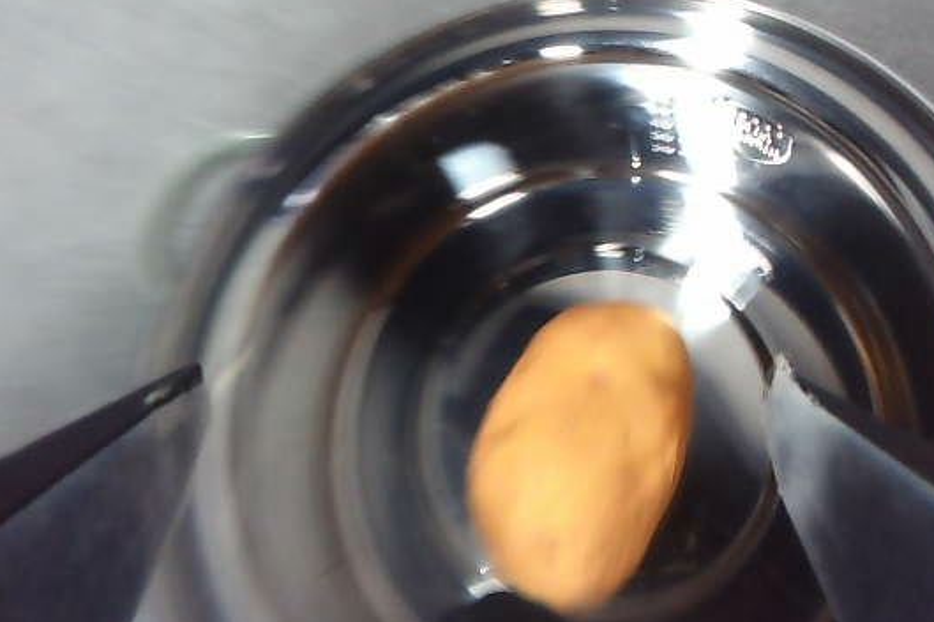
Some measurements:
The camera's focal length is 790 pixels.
Sweeping the steamer located at (899,182) closer to the orange-brown potato located at (585,453): fingers go on which side of the steamer located at (899,182), left or right, in the camera view?
Right.

Which side of the orange-brown potato located at (585,453) is the steamer located at (899,182) not on, right or left?
Left.

Suppose the photo is turned upside down. Does the orange-brown potato located at (585,453) end up nearer the bottom than the steamer located at (899,182)?
No.

